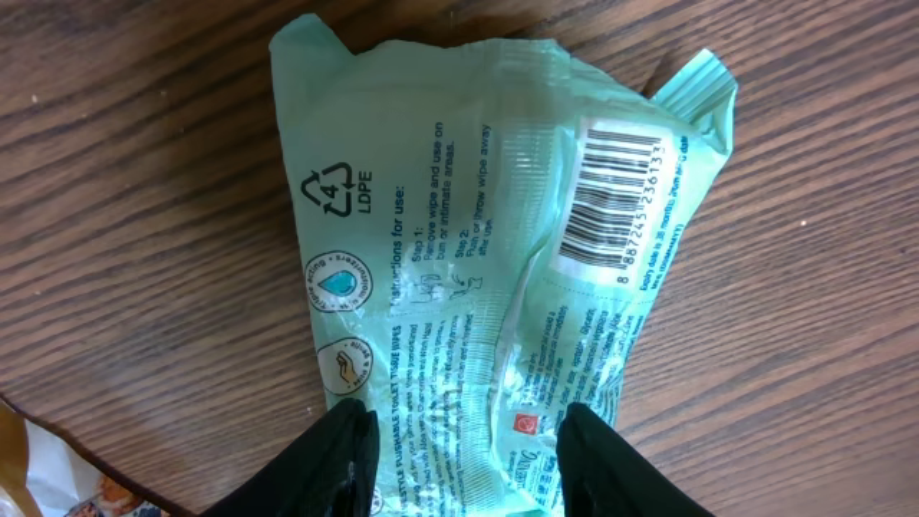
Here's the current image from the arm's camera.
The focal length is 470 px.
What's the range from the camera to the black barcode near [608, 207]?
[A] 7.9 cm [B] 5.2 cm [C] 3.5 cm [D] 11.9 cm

[A]

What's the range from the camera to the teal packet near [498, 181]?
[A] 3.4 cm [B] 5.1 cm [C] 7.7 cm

[C]

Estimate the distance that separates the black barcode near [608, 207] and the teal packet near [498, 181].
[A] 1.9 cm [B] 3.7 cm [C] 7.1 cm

[A]

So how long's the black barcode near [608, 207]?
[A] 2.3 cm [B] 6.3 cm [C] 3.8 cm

[A]

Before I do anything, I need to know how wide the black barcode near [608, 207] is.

1.2 cm.

